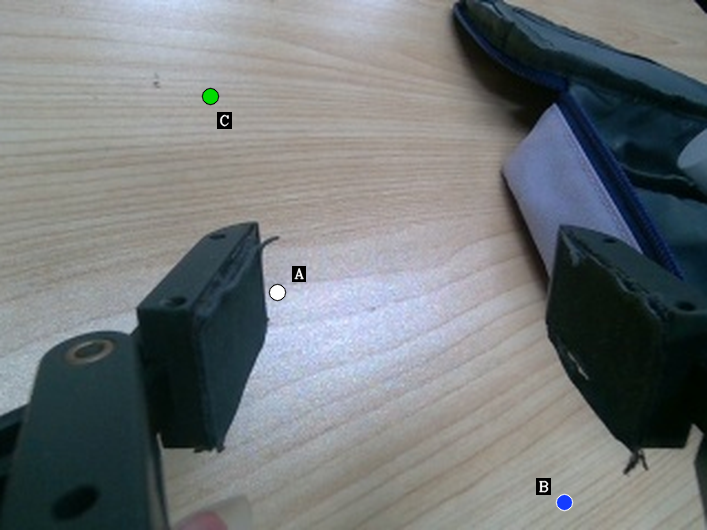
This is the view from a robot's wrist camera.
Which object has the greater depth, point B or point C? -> Point C.
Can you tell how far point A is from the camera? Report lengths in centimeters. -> 14.1 cm.
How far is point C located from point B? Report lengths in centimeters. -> 17.6 cm.
